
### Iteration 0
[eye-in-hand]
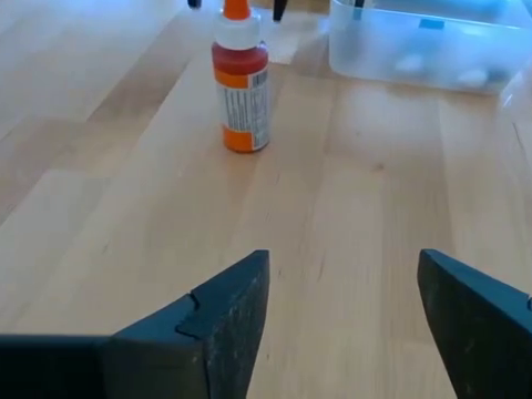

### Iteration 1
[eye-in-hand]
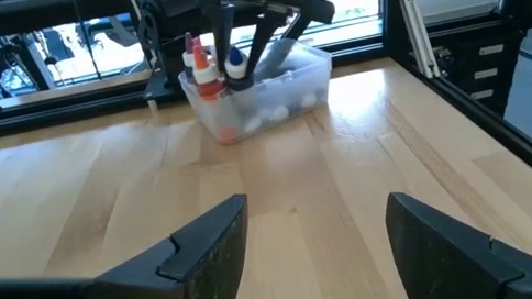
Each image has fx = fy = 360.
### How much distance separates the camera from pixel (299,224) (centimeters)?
about 32.7 centimetres

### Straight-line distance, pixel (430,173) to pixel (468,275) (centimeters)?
about 31.0 centimetres

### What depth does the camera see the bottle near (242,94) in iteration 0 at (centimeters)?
about 24.2 centimetres

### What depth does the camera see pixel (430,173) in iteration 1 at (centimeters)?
about 35.1 centimetres

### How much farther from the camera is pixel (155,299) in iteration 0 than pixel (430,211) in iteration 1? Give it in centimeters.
11.7 centimetres

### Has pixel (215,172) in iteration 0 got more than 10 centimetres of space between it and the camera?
yes

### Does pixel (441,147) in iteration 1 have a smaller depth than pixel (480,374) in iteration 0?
no

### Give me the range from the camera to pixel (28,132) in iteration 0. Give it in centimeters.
about 29.2 centimetres

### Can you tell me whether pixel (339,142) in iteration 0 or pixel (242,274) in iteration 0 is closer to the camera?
pixel (242,274) in iteration 0

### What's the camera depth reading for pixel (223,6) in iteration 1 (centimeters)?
about 36.3 centimetres

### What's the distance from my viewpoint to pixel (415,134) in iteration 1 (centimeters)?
about 40.8 centimetres

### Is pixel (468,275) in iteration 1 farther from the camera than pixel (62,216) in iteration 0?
no

